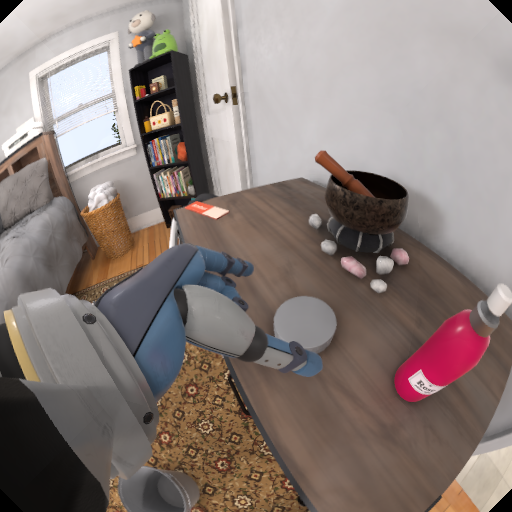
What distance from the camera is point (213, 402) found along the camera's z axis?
2.311 ft

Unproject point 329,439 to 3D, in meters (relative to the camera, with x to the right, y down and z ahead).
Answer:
(0.056, 0.140, 0.108)

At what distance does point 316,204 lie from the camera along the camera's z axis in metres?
0.40

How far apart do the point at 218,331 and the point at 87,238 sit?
198.9 cm

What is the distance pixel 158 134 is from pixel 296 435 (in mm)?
2051

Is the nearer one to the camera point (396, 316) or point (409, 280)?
point (396, 316)

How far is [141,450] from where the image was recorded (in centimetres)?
3.0

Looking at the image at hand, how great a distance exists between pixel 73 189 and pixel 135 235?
827 mm

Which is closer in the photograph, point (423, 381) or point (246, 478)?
point (423, 381)

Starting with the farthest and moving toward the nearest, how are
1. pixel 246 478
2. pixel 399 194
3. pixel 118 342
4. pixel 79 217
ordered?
pixel 79 217 → pixel 246 478 → pixel 399 194 → pixel 118 342

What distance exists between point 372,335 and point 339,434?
0.334ft

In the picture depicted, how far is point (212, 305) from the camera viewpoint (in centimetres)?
7.9

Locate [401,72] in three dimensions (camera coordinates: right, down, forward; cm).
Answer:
(24.3, -30.7, 18.8)

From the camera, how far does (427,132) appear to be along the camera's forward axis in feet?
0.69

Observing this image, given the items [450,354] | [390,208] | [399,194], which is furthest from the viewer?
[399,194]

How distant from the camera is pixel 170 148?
4.533 feet

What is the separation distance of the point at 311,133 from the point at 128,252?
69.01 inches

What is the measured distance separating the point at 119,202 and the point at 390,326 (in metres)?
1.88

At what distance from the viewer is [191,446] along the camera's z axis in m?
0.55

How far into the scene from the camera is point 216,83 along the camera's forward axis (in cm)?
84.6

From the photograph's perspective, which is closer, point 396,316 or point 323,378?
point 323,378

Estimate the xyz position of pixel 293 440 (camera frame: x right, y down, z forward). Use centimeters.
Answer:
(2.8, 14.0, 11.2)

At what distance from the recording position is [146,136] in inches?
53.62
